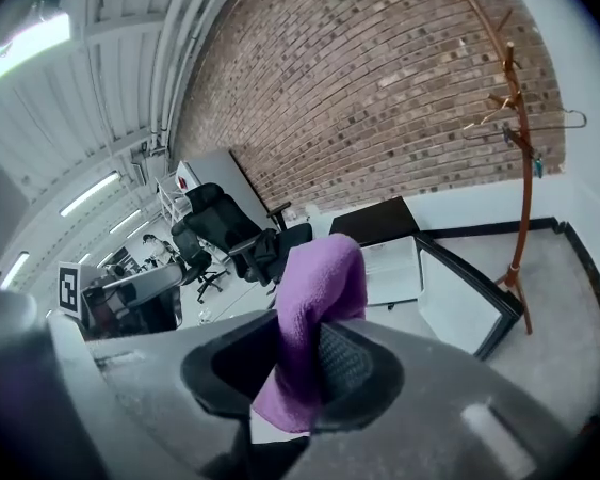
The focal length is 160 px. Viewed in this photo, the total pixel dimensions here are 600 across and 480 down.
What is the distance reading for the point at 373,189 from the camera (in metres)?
1.090

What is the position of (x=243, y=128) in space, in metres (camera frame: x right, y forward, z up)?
(-0.548, 1.317, 1.080)

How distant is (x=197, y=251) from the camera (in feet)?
6.928

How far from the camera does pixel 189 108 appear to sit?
1.463m

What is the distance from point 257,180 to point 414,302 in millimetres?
1777

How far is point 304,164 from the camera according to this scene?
1.270 metres

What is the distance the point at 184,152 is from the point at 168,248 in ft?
7.873

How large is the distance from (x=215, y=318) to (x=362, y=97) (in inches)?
91.33

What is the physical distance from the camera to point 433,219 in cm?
94.4

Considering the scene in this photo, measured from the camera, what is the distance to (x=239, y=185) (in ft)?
5.475

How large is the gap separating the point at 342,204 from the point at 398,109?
810mm

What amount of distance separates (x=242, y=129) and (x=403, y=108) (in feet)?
4.539

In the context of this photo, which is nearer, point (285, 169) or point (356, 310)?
point (356, 310)

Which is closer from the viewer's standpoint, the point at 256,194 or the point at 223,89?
the point at 223,89

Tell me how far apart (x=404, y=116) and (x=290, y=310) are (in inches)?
43.82

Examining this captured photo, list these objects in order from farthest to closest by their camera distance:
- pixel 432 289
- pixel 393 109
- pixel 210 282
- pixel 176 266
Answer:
pixel 210 282 > pixel 393 109 > pixel 432 289 > pixel 176 266

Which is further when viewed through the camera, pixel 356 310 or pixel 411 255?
pixel 411 255

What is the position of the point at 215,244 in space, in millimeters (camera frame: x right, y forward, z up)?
(-558, 998, -36)

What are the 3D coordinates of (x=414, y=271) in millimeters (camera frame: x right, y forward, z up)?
(547, 683, -156)

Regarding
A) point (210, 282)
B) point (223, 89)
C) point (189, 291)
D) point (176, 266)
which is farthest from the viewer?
point (189, 291)

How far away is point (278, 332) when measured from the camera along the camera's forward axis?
9.5 cm

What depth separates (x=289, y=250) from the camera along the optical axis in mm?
1074

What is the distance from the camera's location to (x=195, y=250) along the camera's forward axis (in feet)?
6.886
